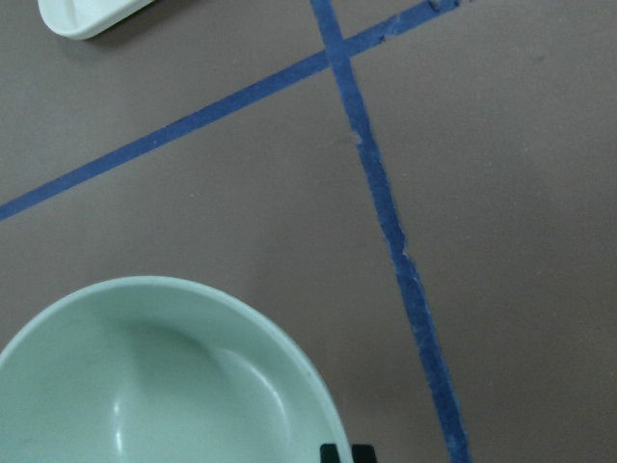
Determine the distance from the surface at column 465, row 83 to the surface at column 367, row 175. Roughly is fine.
Answer:
About 58 millimetres apart.
What's the depth of the surface at column 406, row 323 in this frame? Roughly is fine.
Answer:
That's 197 millimetres.
Depth to the surface at column 530, row 371, please. Roughly is fine.
Answer:
Estimated at 179 millimetres.
